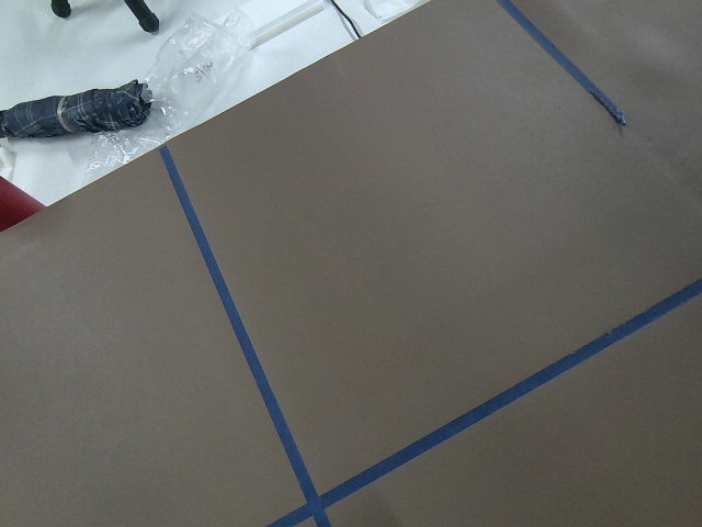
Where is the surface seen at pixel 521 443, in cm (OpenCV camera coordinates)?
(12.8, 13.3, 38.4)

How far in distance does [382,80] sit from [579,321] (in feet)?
1.013

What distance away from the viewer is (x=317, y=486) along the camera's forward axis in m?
0.399

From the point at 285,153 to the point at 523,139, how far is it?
0.233 m

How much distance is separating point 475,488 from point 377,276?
0.613ft

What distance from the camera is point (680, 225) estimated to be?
423mm

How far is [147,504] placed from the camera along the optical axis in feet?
1.366

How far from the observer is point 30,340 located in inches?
19.46

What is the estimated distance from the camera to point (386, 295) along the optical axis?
44.7 centimetres

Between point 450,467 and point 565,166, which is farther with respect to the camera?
point 565,166

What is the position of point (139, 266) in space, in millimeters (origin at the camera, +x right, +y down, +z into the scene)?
(-209, 0, 504)

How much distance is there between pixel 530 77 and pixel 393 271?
0.242 metres

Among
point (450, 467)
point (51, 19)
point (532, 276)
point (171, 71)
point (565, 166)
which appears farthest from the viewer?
point (51, 19)

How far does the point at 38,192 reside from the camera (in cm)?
69.7

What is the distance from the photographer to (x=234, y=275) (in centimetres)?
48.2

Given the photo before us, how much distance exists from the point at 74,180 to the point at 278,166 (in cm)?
34.8

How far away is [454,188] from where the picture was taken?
474 mm

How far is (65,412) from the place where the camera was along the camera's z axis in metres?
0.460

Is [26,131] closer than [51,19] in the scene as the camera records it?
Yes

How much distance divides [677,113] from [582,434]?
302 mm

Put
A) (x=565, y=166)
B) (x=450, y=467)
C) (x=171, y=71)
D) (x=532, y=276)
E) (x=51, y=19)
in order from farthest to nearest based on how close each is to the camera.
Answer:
(x=51, y=19), (x=171, y=71), (x=565, y=166), (x=532, y=276), (x=450, y=467)

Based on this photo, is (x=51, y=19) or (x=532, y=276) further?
(x=51, y=19)

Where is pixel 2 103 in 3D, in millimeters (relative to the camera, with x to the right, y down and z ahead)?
(-535, -249, 777)
